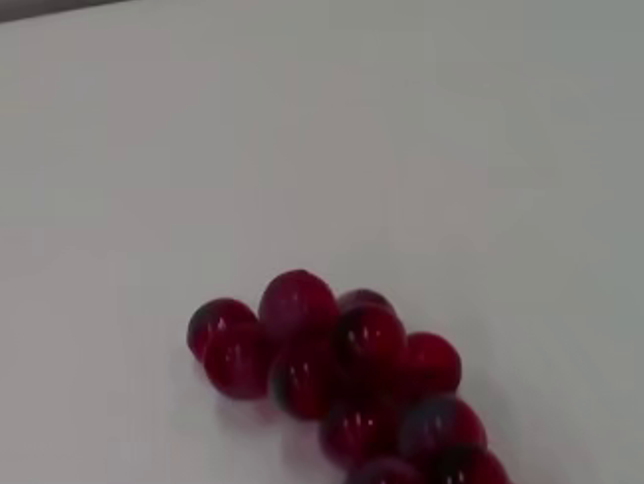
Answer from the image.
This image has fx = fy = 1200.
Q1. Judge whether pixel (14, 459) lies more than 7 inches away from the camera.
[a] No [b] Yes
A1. [b]

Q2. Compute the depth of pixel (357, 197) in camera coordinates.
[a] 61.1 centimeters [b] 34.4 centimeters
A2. [b]

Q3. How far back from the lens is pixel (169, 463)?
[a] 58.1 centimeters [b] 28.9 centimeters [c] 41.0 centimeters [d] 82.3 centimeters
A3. [b]

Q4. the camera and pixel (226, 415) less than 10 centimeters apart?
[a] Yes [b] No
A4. [b]

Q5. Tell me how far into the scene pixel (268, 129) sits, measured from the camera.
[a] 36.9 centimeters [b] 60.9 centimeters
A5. [a]

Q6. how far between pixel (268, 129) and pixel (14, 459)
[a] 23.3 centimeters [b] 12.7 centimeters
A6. [b]

